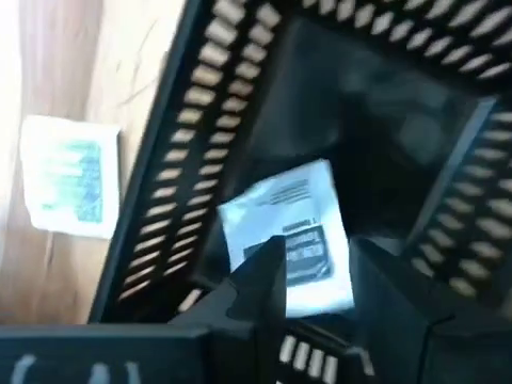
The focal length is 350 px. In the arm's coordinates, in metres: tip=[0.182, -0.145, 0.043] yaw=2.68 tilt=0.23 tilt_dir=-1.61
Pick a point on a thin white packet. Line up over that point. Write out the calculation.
Thin white packet: at (288, 206)
Where the gripper would land: (322, 227)
Error right in the picture ~ -0.014 m
Error up in the picture ~ 0.009 m
Picture right, in the arm's axes = (cos(yaw), sin(yaw)) = (cos(2.68), sin(2.68)) = (-0.895, 0.445)
Picture up, in the arm's axes = (-sin(yaw), cos(yaw)) = (-0.445, -0.895)
Move = error right * picture right + error up * picture up = -0.014 * (-0.895, 0.445) + 0.009 * (-0.445, -0.895) = (0.009, -0.014) m
Target = tip + move = (0.182, -0.145) + (0.009, -0.014) = (0.191, -0.159) m
Length of the move = sqrt(0.009**2 + (-0.014)**2) = 0.017 m
Lined up to begin with (within 0.02 m)? 0.017 < 0.02, so yes
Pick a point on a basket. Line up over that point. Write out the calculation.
Basket: at (453, 96)
Where the gripper would land: (322, 227)
Error right in the picture ~ 0.052 m
Error up in the picture ~ 0.055 m
Picture right, in the arm's axes = (cos(yaw), sin(yaw)) = (cos(2.68), sin(2.68)) = (-0.895, 0.445)
Picture up, in the arm's axes = (-sin(yaw), cos(yaw)) = (-0.445, -0.895)
Move = error right * picture right + error up * picture up = 0.052 * (-0.895, 0.445) + 0.055 * (-0.445, -0.895) = (-0.071, -0.026) m
Target = tip + move = (0.182, -0.145) + (-0.071, -0.026) = (0.111, -0.171) m
Length of the move = sqrt((-0.071)**2 + (-0.026)**2) = 0.076 m
Lined up to begin with (within 0.02 m)? 0.076 >= 0.02, so no
